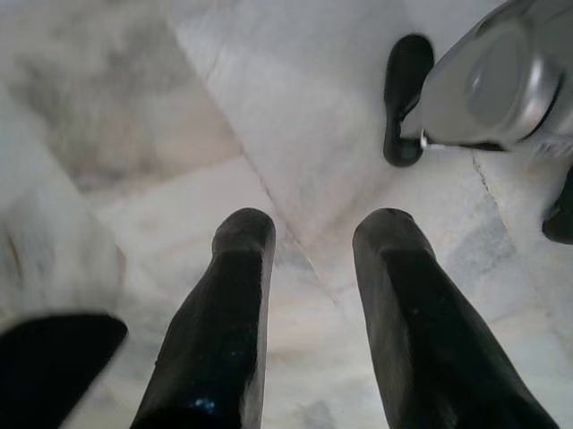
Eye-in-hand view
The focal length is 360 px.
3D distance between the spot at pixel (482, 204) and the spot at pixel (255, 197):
0.369 m
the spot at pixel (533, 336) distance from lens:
0.640 m
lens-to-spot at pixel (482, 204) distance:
0.575 m
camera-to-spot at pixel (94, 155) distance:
0.596 m
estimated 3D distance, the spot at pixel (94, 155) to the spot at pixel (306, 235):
0.381 m
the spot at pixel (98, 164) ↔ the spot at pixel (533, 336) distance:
0.825 m
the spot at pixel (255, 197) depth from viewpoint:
0.591 m
